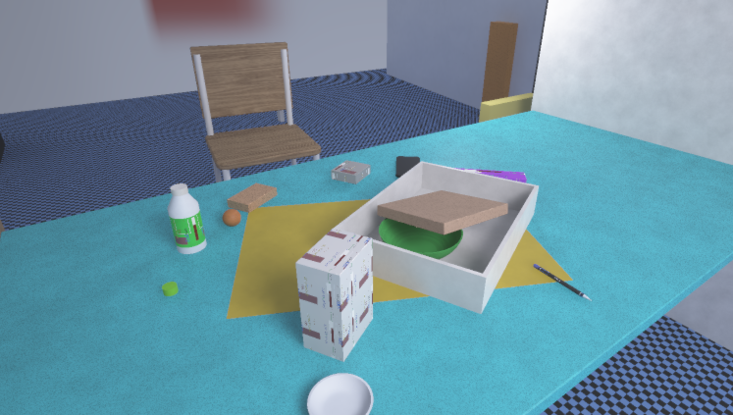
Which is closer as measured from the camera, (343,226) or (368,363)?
(368,363)

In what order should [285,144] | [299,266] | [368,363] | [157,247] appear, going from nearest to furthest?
[299,266], [368,363], [157,247], [285,144]

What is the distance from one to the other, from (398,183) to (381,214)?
15.0cm

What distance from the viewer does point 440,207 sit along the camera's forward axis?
34.15 inches

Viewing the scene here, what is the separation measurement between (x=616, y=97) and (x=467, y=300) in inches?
47.96

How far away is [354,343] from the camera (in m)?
0.665

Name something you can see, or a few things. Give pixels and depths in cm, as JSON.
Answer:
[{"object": "box", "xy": [443, 211], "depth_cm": 83.8}, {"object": "pen", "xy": [560, 282], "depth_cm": 78.4}, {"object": "bowl", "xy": [340, 401], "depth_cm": 57.6}]

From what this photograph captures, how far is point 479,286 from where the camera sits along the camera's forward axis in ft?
2.298

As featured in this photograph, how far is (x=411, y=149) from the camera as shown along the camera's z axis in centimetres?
141.8

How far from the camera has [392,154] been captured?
137.9 centimetres

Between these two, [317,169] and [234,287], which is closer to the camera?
[234,287]

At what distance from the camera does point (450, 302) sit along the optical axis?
29.35 inches

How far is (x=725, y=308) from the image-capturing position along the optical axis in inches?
55.41

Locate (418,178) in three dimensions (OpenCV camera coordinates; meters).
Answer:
(0.135, -0.077, 1.115)

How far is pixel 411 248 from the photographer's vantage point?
885mm

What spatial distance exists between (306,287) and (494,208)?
17.06 inches

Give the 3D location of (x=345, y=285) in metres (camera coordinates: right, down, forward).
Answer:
(-0.028, 0.105, 0.590)

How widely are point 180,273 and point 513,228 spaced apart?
0.640m
